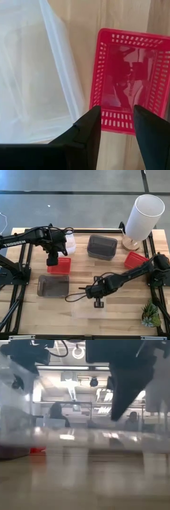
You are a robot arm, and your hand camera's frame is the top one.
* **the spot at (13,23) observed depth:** 29.1 centimetres.
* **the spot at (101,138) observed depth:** 30.5 centimetres.
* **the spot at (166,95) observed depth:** 21.0 centimetres.
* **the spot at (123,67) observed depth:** 26.9 centimetres.
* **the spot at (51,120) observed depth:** 31.6 centimetres.
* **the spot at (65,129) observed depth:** 31.4 centimetres.
